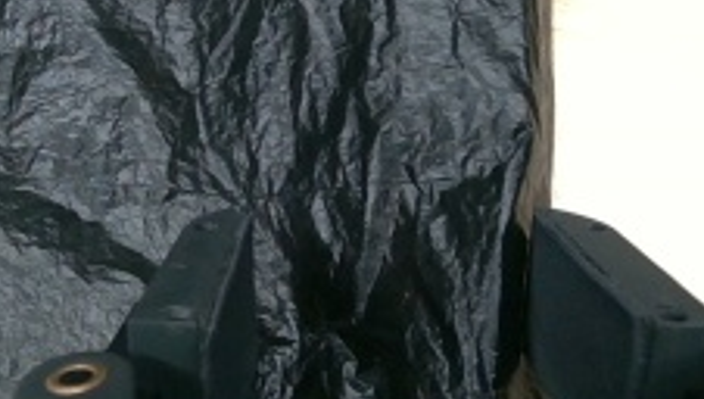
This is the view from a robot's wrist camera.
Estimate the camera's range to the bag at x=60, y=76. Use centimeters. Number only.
15.1
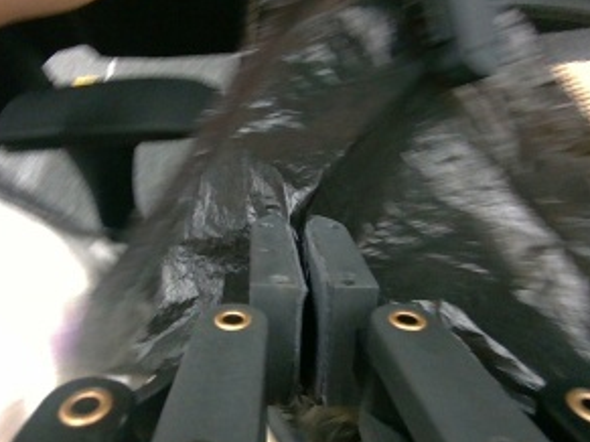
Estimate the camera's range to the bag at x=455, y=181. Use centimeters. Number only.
18.2
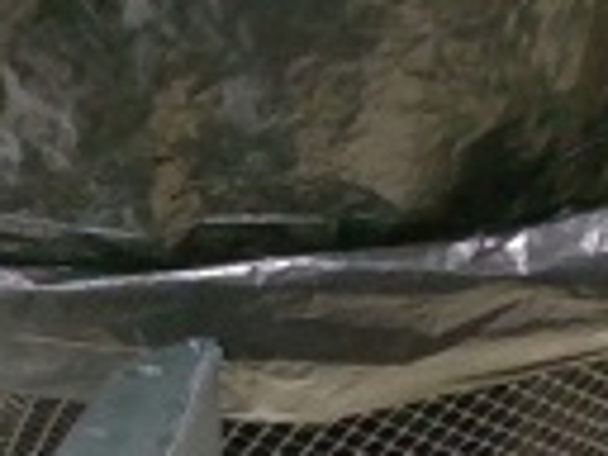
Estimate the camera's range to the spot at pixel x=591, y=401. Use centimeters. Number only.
17.8
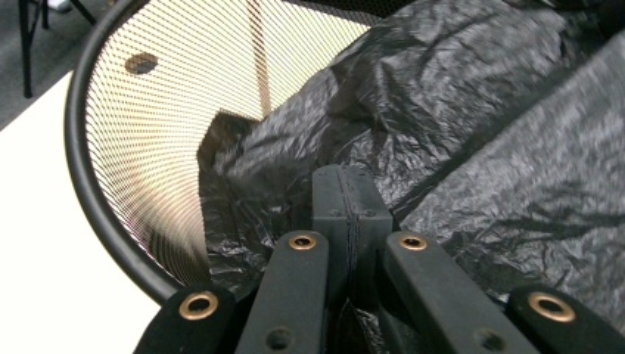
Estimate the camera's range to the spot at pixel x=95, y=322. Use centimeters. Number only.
32.2
